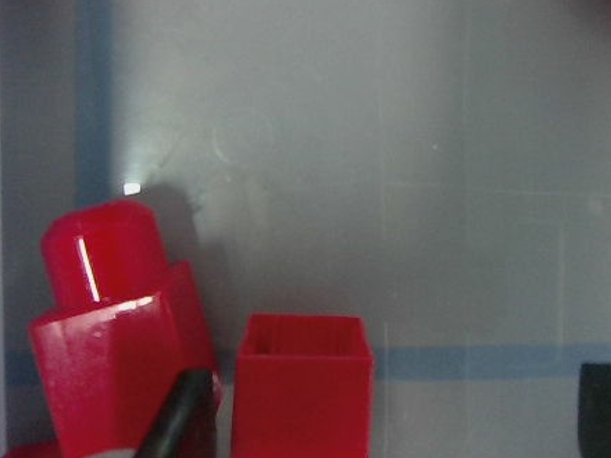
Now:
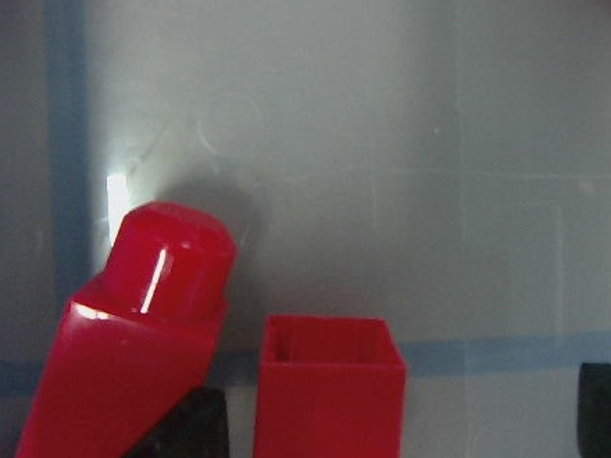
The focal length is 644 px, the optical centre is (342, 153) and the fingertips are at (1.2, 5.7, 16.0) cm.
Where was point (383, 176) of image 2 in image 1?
[387, 189]
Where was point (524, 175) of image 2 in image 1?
[525, 191]
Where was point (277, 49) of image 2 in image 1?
[289, 67]
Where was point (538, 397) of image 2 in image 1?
[539, 404]
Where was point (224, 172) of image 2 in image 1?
[235, 181]
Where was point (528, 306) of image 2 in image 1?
[529, 316]
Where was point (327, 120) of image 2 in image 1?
[334, 134]
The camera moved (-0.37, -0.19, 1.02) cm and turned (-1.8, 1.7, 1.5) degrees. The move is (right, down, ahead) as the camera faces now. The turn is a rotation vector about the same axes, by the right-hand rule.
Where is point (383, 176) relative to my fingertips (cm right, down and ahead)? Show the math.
Match in image 1: (387, 189)
Lens distortion: small
With the camera's turn undone = (387, 189) rotated by (1.8, -1.7, -1.5) degrees = (368, 168)
Parallax in x = 368 - 383 = -15 px
Pixels from centre = 368 - 342 = 26 px
Depth = (focal length * move right - pixels from centre * move ahead) / parallax = (644 * (-0.37) - 26 * 1.02) / (-15) = (-238.28 - 26.52) / (-15) = -264.8 / (-15) = 17.7 cm
Right of the camera = (x - centre x) * depth / focal length = (383 - 342) * 17.7 / 644 = 1.1 cm
Down from the camera = (y - centre y) * depth / focal length = (176 - 153) * 17.7 / 644 = 0.6 cm
Offset = (right, down, depth) - fingertips = (1.1, 0.6, 17.7) - (1.2, 5.7, 16.0) = (-0.1, -5.1, 1.7) cm
Between the fingers? no
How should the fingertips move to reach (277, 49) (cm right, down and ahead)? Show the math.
Match in image 1: (289, 67)
Lens distortion: small
With the camera's turn undone = (289, 67) rotated by (1.8, -1.7, -1.5) degrees = (267, 48)
Parallax in x = 267 - 277 = -10 px
Pixels from centre = 267 - 342 = -75 px
Depth = (focal length * move right - pixels from centre * move ahead) / parallax = (644 * (-0.37) - (-75) * 1.02) / (-10) = (-238.28 - (-76.5)) / (-10) = -161.78 / (-10) = 16.2 cm
Right of the camera = (x - centre x) * depth / focal length = (277 - 342) * 16.2 / 644 = -1.6 cm
Down from the camera = (y - centre y) * depth / focal length = (49 - 153) * 16.2 / 644 = -2.6 cm
Offset = (right, down, depth) - fingertips = (-1.6, -2.6, 16.2) - (1.2, 5.7, 16.0) = (-2.8, -8.3, 0.2) cm
Between the fingers? no
